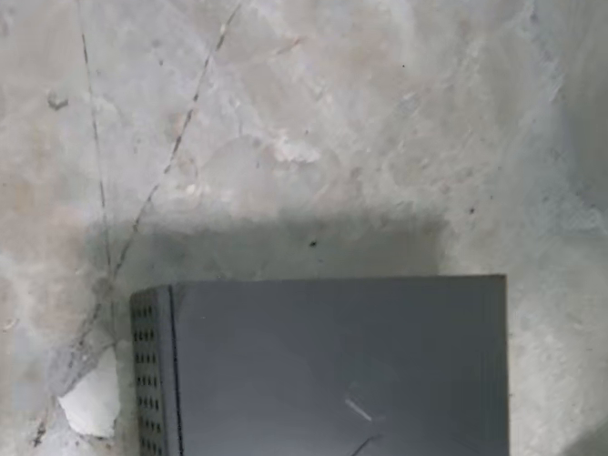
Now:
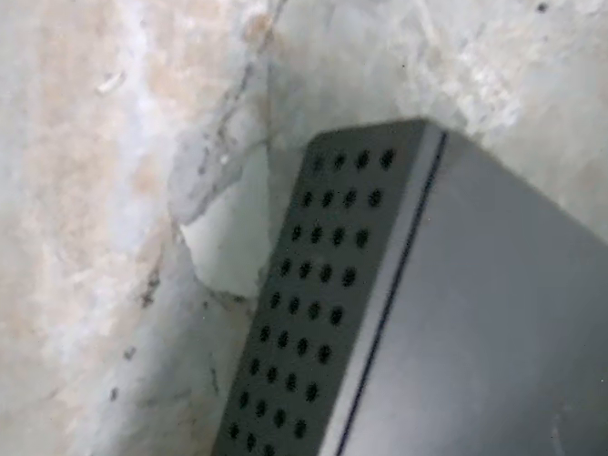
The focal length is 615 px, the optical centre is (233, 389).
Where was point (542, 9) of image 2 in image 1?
[314, 244]
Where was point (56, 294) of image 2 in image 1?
out of view
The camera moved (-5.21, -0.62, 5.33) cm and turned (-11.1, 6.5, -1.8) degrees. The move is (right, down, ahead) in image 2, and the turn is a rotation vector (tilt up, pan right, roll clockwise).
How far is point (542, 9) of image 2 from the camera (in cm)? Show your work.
Same point in image 1: (314, 244)
Lens distortion: small, but non-square pixels can throw off triangulation
Depth: about 11.4 cm
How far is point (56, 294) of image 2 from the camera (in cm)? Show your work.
Same point in image 1: out of view, so can't triangulate
Depth: about 8.3 cm
